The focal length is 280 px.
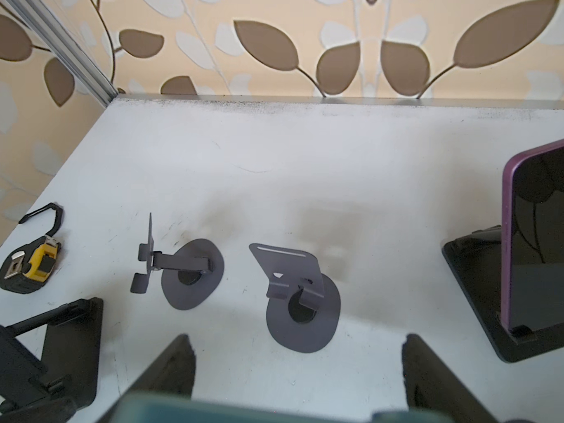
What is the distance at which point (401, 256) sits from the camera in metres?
0.320

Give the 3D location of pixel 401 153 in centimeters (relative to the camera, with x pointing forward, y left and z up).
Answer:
(38.3, -17.3, 7.9)

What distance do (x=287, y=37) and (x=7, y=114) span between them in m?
0.521

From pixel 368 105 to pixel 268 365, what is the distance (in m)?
0.380

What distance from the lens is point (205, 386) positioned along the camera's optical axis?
0.313 metres

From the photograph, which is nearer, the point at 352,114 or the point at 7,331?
the point at 7,331

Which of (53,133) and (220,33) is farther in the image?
(53,133)

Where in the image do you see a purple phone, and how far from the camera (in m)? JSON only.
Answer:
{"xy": [562, 230], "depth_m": 0.181}

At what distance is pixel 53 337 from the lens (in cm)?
37.7

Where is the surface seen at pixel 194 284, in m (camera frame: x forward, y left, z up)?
(0.368, 0.109, -0.086)

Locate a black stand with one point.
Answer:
(536, 346)

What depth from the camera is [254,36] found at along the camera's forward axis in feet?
1.434

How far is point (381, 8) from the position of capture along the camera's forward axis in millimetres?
349

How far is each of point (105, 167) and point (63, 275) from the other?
0.616ft

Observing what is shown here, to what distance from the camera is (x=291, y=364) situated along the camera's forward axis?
300 mm

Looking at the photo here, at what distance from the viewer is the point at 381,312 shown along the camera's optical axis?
299 mm

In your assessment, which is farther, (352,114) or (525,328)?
(352,114)

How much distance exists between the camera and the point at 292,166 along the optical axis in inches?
16.49

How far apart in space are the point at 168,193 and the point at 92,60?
1.265 feet
